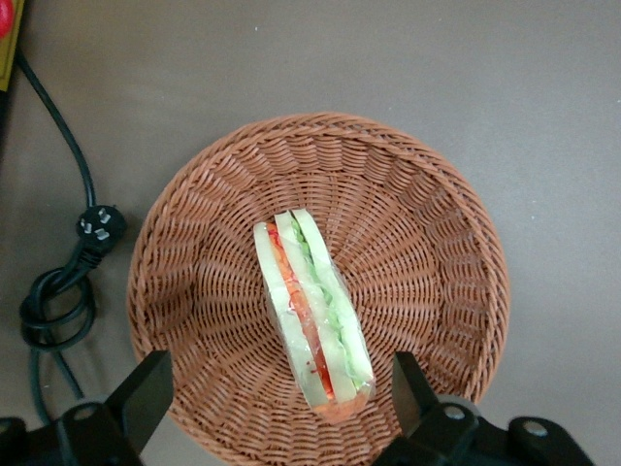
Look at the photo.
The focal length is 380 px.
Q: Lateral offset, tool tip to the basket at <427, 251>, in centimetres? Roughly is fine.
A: right by 11
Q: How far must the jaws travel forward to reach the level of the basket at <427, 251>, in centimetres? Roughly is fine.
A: 16
